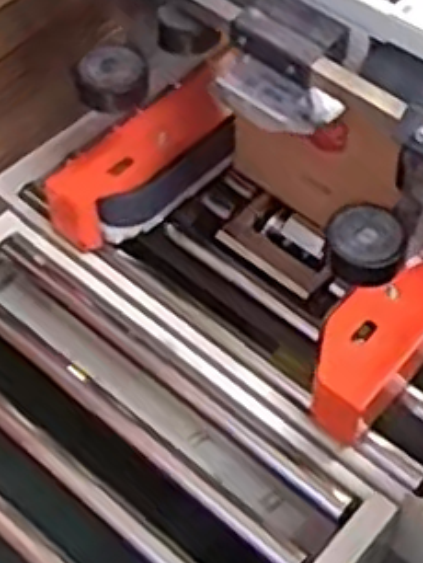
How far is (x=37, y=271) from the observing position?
1259 millimetres

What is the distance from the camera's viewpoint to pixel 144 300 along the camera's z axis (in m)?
1.274

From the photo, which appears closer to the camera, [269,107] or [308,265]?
[269,107]

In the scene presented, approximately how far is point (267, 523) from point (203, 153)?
1.399 ft

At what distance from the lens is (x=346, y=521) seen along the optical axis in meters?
1.047

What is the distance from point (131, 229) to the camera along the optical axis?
123.4 cm

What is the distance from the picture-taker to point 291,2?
0.966 meters

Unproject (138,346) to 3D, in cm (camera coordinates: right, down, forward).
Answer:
(-8.2, 7.4, 122.1)

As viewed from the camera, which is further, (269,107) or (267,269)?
(267,269)

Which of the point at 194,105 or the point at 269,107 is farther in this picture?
the point at 194,105

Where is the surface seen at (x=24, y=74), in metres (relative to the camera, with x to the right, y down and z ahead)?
(-0.273, -0.303, 1.514)

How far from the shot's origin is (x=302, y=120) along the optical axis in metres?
0.988

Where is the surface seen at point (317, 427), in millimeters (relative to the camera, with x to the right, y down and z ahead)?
(113, 153, 1109)

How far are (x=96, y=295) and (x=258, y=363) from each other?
0.211m

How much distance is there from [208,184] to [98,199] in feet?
0.501

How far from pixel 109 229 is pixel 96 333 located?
0.412ft

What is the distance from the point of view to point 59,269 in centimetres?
125.8

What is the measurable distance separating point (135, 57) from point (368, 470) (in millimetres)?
484

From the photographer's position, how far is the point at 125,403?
1.224 m

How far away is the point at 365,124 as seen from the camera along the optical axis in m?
1.319

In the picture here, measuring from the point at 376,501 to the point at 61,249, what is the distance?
0.462 meters
